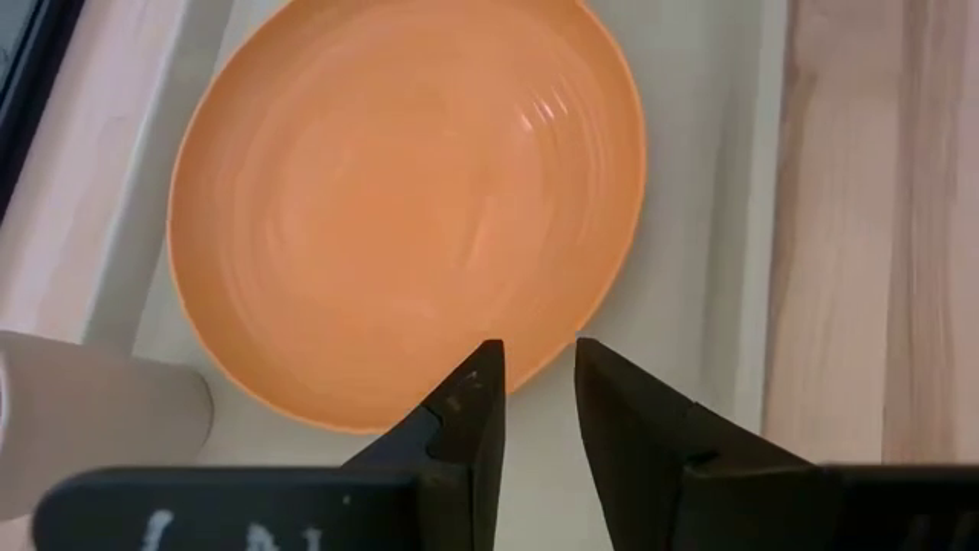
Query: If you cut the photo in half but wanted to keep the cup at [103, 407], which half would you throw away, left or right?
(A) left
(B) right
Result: B
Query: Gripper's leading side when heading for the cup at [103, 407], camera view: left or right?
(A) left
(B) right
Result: A
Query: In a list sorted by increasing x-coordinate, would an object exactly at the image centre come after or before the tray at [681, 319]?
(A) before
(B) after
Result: A
